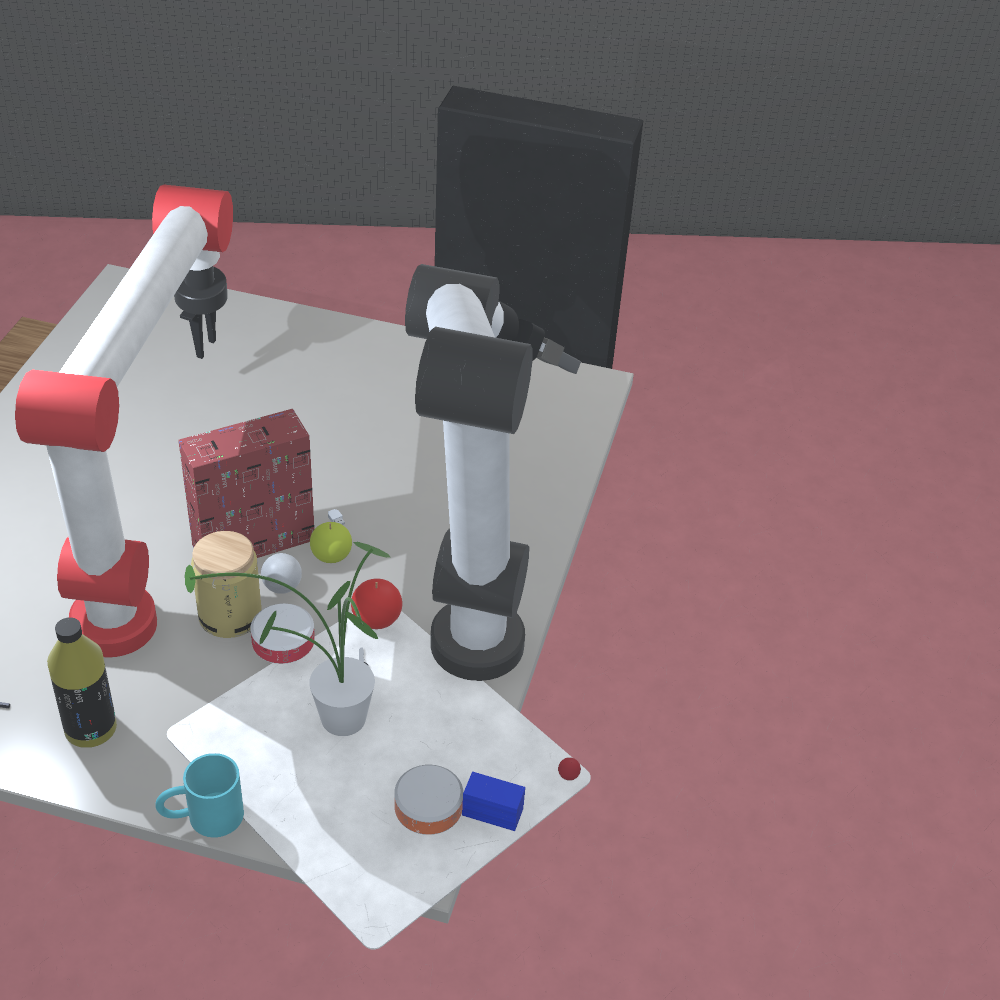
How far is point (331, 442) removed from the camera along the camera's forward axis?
2352 mm

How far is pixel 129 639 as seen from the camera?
200.0cm

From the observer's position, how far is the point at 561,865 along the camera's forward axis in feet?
8.980

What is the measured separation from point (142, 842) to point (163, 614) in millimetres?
824

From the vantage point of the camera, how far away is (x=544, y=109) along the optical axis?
2913 millimetres

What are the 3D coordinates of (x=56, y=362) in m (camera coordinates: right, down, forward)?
(-0.728, -0.226, 2.463)

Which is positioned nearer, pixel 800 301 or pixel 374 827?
pixel 374 827

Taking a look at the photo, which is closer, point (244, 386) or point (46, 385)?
point (46, 385)

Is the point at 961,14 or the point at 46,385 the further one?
the point at 961,14

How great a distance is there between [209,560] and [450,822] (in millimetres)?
473

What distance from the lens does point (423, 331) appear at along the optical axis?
2.009m

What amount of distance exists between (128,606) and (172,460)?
1.196 feet

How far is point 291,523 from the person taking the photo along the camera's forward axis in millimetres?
2148

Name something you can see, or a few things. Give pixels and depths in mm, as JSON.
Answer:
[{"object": "can", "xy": [280, 641], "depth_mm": 2001}]

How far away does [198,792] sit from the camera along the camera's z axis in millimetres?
1840

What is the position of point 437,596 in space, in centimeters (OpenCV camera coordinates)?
(-8.1, 12.5, 193.7)

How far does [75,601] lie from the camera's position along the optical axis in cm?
204.0

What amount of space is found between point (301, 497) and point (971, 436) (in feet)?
6.961
